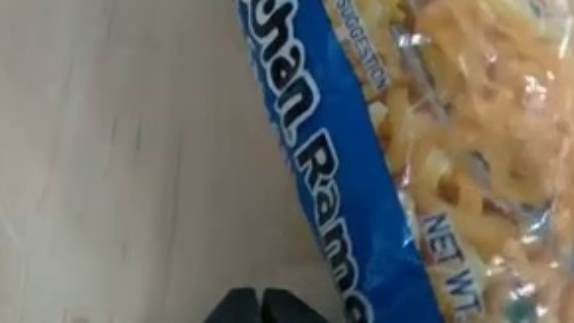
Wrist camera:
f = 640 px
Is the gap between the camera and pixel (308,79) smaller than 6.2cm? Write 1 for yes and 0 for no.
0
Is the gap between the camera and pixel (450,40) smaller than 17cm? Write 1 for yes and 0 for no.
1
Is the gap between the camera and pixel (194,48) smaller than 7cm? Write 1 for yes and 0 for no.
0
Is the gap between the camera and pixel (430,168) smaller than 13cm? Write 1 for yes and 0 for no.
1
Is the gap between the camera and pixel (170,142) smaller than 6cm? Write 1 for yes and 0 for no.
0
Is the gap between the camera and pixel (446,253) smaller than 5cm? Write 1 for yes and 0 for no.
0
